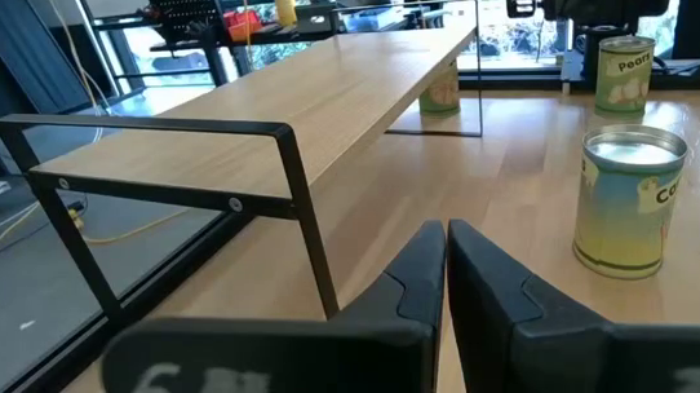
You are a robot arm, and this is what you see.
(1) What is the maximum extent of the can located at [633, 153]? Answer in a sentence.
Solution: The estimated length of the can located at [633, 153] is 0.116 metres.
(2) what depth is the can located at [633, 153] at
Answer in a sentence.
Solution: The can located at [633, 153] is at a depth of 0.297 metres.
